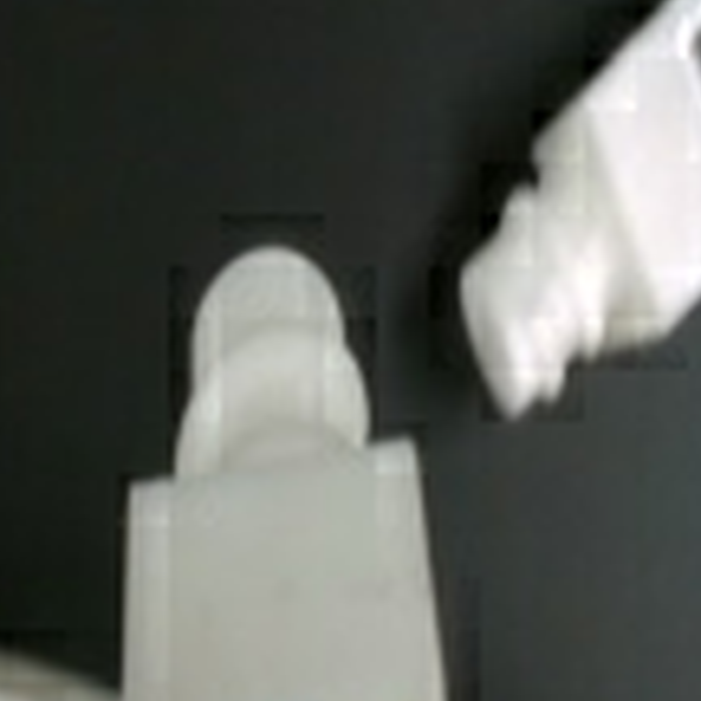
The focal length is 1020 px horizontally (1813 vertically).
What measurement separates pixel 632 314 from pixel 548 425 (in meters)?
0.03

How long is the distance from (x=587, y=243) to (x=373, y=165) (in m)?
0.05

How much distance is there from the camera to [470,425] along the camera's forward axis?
23.0cm

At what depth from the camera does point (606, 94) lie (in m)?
0.21

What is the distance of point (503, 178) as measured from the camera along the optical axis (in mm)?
234

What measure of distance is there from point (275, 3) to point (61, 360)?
0.07 metres

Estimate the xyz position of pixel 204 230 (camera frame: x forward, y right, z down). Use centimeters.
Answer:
(22.3, -3.2, -1.5)

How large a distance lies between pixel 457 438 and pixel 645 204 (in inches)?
1.89

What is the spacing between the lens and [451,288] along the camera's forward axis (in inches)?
9.10

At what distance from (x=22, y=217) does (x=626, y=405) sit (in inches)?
5.31

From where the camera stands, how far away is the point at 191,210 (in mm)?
223

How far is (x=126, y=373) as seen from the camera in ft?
0.72

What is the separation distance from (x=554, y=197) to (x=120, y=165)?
0.300ft

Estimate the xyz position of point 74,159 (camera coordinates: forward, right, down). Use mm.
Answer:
(220, -60, -24)

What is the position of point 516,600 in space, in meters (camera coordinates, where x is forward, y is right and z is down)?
(0.230, 0.036, 0.031)

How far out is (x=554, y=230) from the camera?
8.32 inches

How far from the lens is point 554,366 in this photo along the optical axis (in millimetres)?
210

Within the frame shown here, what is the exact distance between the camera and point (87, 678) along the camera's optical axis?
0.21m
